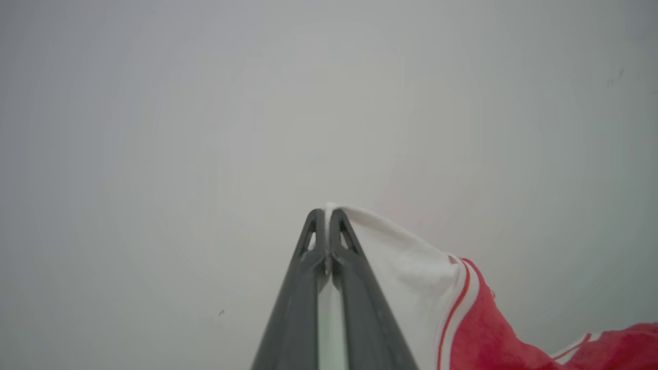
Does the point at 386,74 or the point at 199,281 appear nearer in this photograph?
the point at 199,281

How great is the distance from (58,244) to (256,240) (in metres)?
0.240

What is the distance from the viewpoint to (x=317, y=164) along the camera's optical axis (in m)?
0.309

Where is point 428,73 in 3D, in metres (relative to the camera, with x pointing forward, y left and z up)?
(0.330, -0.133, 0.137)

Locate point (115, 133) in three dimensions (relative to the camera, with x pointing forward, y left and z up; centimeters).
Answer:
(31.5, 27.2, 5.7)

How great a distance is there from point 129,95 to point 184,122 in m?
0.089

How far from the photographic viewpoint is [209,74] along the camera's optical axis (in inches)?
12.26

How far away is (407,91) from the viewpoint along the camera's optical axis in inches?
13.27

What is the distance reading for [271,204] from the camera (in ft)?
0.930

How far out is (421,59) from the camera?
0.334 m

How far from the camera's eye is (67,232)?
0.925 feet

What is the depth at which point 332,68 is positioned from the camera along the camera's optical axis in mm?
332

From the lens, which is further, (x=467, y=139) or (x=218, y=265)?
(x=467, y=139)

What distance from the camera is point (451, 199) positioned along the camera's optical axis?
319 millimetres

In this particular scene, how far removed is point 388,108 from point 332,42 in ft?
0.383

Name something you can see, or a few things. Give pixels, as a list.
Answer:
- garment (410, 266)

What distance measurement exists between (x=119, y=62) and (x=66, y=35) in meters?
0.087
